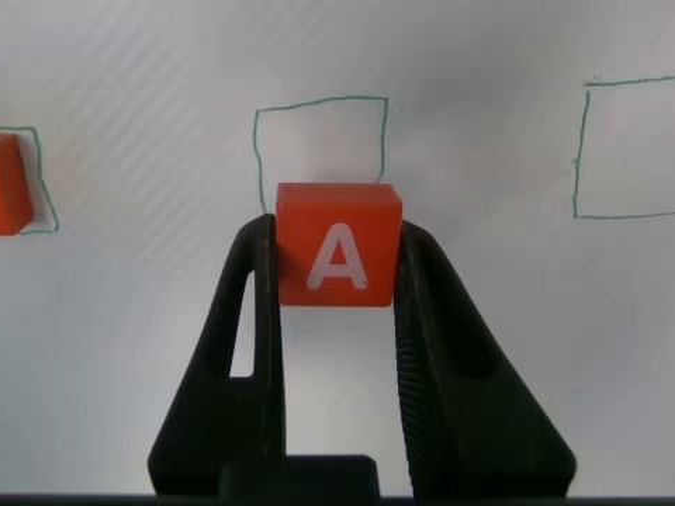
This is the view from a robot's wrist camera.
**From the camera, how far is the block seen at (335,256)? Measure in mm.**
Approximately 112 millimeters.

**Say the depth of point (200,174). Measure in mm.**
147 millimeters or so.

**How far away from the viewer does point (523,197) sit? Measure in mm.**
Close to 167 millimeters.

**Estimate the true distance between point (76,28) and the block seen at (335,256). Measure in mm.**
Roughly 101 millimeters.

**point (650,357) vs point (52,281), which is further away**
point (650,357)

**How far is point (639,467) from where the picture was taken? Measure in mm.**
Approximately 243 millimeters.

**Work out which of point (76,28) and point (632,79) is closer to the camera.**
Point (76,28) is closer to the camera.

